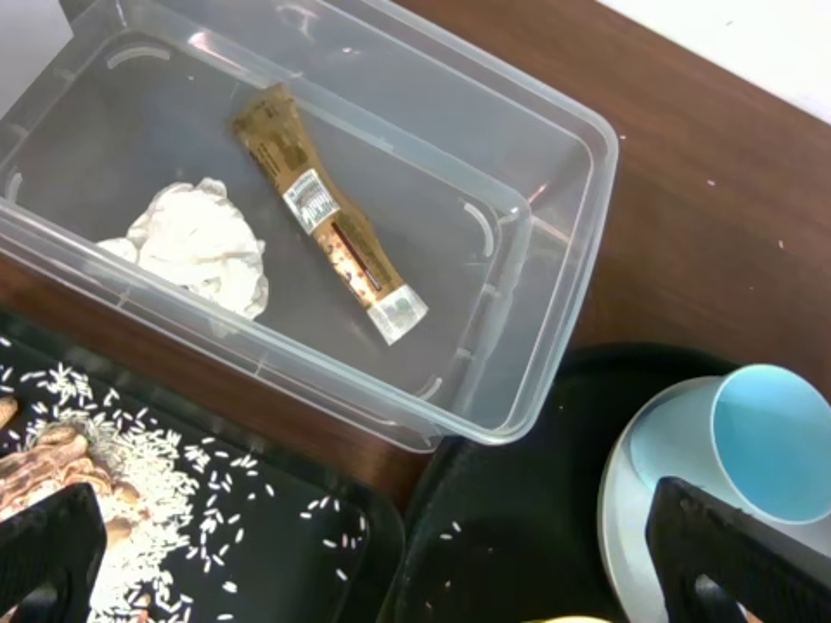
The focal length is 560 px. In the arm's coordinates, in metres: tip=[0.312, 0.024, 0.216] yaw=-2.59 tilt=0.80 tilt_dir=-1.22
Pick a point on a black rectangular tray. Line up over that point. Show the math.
Black rectangular tray: at (284, 570)
Spot straight below the gripper: (292, 504)
Gap right in the image ≈ -0.002 m
Gap up in the image ≈ -0.033 m
Image right, in the arm's axes = (cos(yaw), sin(yaw)) = (cos(-2.59), sin(-2.59)) = (-0.852, -0.524)
Image up, in the arm's axes = (-sin(yaw), cos(yaw)) = (0.524, -0.852)
Move = gap right × image right + gap up × image up = -0.002 × (-0.852, -0.524) + (-0.033) × (0.524, -0.852) = (-0.016, 0.029) m
Goal = tip + move = (0.312, 0.024) + (-0.016, 0.029) = (0.296, 0.053) m
Distance to move = √((-0.016)² + 0.029²) = 0.033 m
Lined up to begin with (within 0.02 m)? 0.033 ≥ 0.02, so no
